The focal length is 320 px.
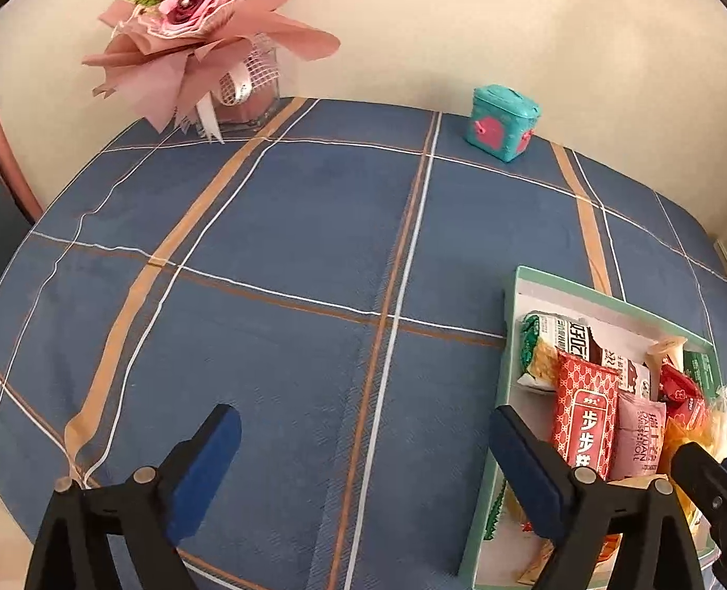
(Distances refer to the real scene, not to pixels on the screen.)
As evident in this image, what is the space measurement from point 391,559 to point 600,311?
0.857ft

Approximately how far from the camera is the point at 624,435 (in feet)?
0.475

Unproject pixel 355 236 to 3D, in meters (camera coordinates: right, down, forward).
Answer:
(-0.007, -0.053, 0.284)

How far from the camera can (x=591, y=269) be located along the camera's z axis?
27.5cm

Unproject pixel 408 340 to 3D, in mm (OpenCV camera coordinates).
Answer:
(33, 33, 228)

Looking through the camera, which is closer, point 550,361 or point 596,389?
point 596,389

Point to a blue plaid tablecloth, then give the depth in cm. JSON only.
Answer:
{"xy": [285, 275], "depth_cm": 25.9}

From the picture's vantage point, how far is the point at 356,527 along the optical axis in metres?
0.155

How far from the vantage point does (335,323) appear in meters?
0.235

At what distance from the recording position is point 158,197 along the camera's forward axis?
1.072 ft

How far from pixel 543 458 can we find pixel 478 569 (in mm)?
142

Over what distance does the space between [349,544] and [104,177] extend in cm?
59.5

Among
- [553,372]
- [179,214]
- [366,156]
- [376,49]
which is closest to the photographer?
[553,372]

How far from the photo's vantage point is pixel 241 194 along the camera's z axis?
0.320 metres

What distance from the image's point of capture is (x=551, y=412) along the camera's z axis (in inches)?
7.57

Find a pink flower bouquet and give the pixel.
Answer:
(201, 40)

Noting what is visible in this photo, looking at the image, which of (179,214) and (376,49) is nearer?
(179,214)

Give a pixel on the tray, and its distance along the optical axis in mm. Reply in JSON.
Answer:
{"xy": [509, 327], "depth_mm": 208}

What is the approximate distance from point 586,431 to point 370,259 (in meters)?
0.211

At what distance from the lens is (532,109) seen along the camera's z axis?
31.5 cm

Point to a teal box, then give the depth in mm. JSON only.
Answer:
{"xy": [502, 123], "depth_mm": 334}
